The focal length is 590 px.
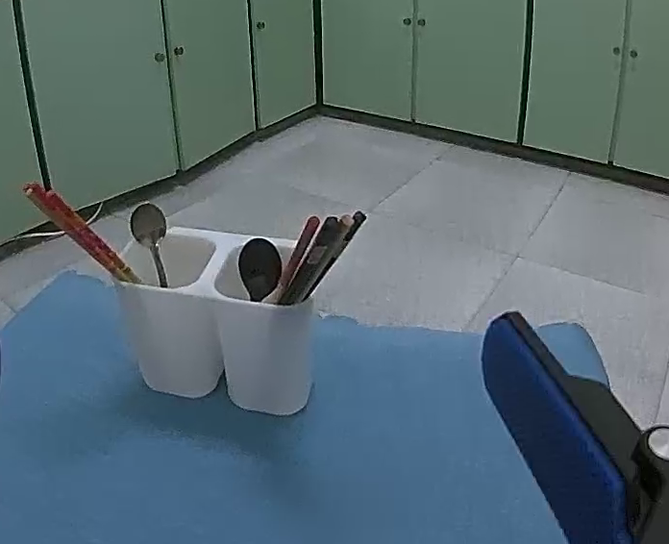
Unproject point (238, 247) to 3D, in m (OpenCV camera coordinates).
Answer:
(-0.071, -0.018, 0.437)

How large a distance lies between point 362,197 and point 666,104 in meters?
1.112

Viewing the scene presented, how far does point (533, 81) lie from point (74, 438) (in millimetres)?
1985

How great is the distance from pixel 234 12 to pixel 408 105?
812 mm

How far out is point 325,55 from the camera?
243.6cm

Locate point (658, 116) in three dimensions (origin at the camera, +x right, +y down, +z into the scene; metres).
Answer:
(1.141, -0.469, 1.768)

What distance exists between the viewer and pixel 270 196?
1905mm

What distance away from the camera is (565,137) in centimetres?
201.6

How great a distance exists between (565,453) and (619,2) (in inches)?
79.30

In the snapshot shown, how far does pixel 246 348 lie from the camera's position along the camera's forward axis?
41.7cm

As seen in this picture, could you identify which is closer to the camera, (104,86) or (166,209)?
(104,86)

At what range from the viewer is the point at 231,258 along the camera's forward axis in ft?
1.411

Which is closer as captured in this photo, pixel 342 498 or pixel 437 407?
pixel 342 498

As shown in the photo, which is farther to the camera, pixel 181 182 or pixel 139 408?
pixel 181 182

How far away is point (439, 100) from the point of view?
2.241 metres

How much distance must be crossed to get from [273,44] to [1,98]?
1.156m

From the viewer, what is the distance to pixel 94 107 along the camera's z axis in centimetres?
158.6

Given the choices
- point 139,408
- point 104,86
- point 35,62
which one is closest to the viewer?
point 139,408

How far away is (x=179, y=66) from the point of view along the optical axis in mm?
1793

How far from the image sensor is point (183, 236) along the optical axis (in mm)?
452

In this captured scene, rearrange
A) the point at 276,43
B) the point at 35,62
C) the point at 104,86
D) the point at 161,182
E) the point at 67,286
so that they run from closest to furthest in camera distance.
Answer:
1. the point at 67,286
2. the point at 35,62
3. the point at 104,86
4. the point at 161,182
5. the point at 276,43

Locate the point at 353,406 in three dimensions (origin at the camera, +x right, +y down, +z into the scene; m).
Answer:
(0.017, 0.110, 0.474)

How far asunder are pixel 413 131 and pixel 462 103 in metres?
0.277
